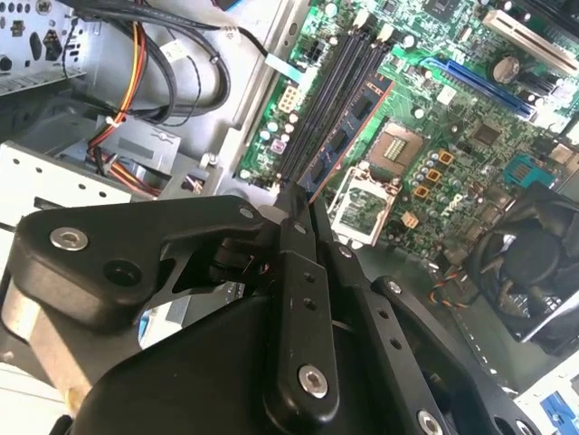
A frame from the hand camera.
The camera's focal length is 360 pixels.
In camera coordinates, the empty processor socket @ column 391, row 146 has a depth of 0.316 m.
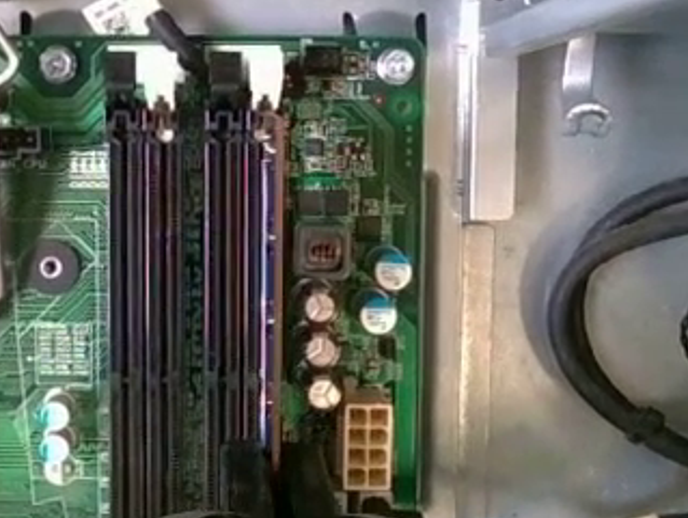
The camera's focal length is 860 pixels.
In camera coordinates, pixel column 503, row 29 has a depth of 0.173 m.
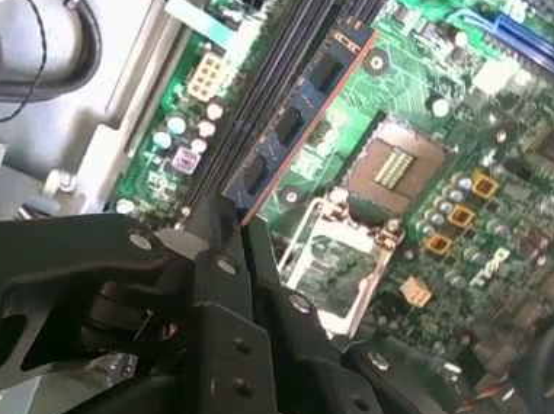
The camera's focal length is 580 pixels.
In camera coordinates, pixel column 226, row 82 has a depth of 0.260 m.
